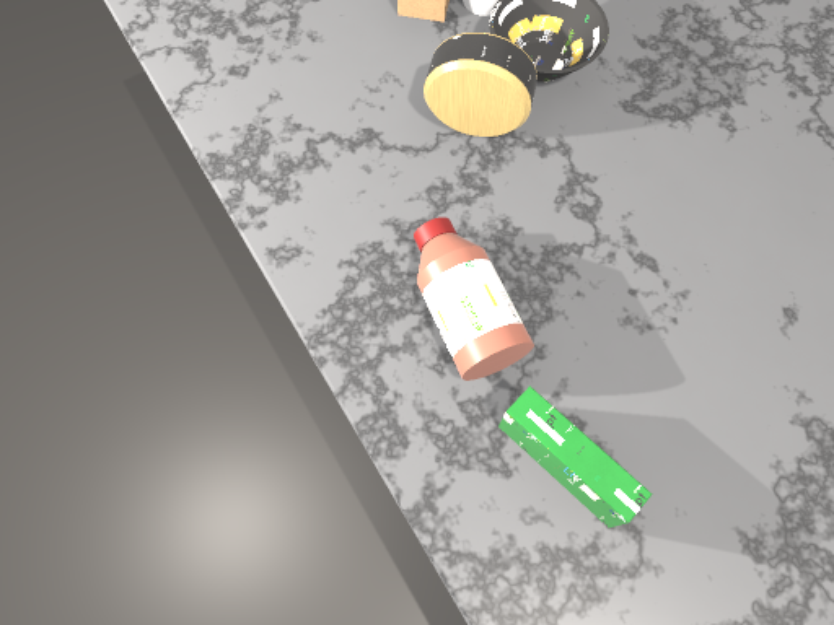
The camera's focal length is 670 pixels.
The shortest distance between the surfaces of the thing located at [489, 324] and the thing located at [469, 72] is 9.7 cm.
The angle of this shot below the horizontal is 68 deg.
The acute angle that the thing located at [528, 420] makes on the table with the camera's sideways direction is 44 deg.
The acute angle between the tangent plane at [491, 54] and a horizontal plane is 7 deg.
